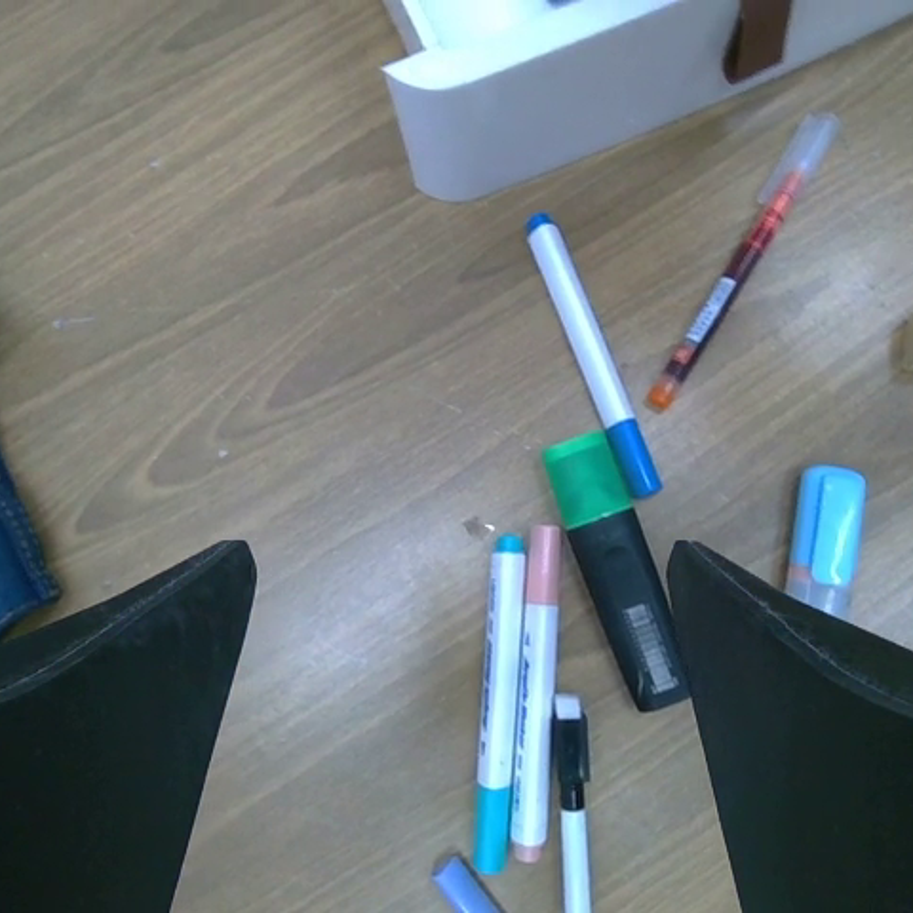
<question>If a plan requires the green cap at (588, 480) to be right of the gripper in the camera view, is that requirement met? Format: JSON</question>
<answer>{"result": "yes"}</answer>
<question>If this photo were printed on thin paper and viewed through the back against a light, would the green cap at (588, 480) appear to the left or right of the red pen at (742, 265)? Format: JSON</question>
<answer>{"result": "right"}</answer>
